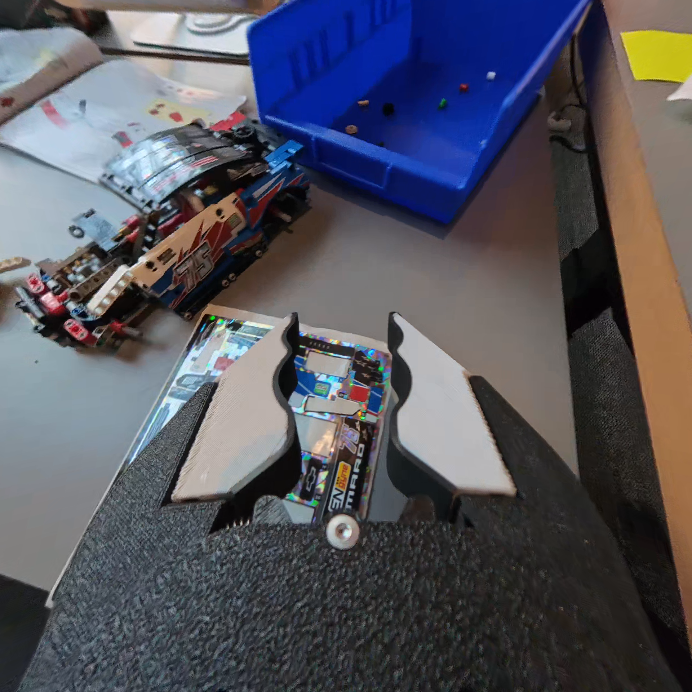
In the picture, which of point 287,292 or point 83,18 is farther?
point 83,18

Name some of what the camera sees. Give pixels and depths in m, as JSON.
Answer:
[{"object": "glittery holographic sticker sheet", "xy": [337, 412], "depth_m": 0.199}]

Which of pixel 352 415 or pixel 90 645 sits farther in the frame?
pixel 352 415

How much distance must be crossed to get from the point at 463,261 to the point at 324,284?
4.78 inches

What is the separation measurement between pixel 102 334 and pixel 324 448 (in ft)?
0.584

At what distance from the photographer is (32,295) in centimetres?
21.0

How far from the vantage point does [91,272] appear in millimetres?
217

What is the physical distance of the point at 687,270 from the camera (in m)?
0.141

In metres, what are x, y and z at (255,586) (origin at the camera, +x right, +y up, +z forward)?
(-0.014, -0.037, 0.045)

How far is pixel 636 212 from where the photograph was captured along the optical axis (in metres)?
0.173

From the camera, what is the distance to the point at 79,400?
209 mm

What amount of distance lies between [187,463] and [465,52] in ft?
1.743

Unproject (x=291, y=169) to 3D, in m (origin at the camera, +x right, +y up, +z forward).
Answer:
(-0.045, 0.147, 0.243)

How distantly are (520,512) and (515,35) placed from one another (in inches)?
19.75

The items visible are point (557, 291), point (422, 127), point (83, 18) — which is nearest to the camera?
point (557, 291)

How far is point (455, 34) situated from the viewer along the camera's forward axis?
0.357 metres

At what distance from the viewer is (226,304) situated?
240 millimetres

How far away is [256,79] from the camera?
0.816 ft
